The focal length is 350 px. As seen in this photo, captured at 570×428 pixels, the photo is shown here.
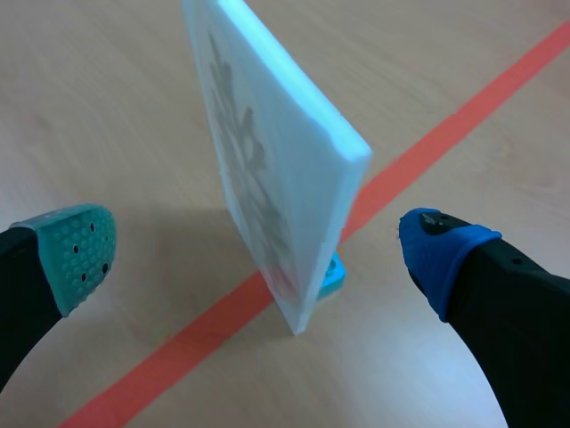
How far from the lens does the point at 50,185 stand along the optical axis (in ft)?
0.798

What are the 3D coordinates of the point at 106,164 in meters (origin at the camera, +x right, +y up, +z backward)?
(-0.134, 0.035, -0.252)

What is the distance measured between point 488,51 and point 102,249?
34.8 centimetres

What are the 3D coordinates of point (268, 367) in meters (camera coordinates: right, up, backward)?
(-0.011, -0.080, -0.180)

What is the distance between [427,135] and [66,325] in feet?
0.873

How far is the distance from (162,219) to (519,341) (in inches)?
8.06

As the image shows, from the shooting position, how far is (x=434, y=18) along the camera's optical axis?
1.106ft

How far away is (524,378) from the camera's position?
69 mm

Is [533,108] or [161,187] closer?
[161,187]

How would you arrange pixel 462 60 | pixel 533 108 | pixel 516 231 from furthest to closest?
pixel 462 60
pixel 533 108
pixel 516 231

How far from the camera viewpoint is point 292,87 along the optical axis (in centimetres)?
6.7

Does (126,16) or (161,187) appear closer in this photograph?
(161,187)

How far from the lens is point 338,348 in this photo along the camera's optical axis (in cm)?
18.4

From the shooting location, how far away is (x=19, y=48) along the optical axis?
32.8cm

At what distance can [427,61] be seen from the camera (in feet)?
0.997

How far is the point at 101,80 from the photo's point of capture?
30.1cm

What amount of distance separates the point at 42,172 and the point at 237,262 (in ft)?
0.540

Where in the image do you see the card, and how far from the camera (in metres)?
[266, 151], 0.095 metres
